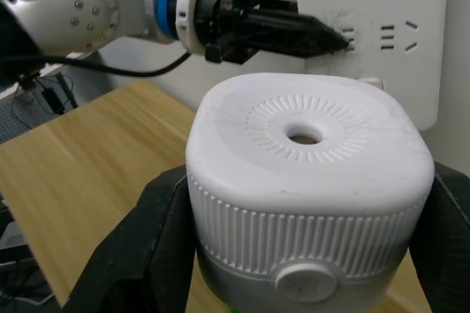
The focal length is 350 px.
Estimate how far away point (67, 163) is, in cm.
50.3
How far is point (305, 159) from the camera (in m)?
0.073
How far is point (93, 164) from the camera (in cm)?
50.3
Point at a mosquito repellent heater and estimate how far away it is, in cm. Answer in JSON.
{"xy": [307, 187], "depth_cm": 6.5}
